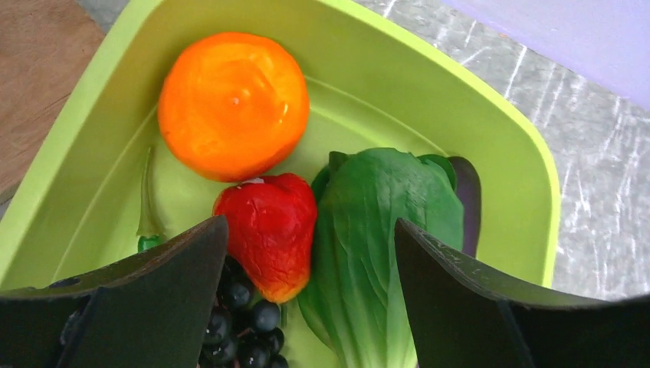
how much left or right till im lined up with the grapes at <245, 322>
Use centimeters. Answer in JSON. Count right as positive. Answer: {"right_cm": -3.9}
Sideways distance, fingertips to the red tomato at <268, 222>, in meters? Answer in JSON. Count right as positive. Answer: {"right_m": -0.023}
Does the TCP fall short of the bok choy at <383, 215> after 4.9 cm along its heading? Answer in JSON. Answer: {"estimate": false}
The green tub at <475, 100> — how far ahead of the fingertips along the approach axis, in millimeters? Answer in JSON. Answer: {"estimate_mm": 93}
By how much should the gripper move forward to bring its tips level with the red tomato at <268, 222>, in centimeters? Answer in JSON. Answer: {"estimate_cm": 1.3}
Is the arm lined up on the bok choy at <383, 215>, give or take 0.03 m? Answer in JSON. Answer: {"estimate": false}
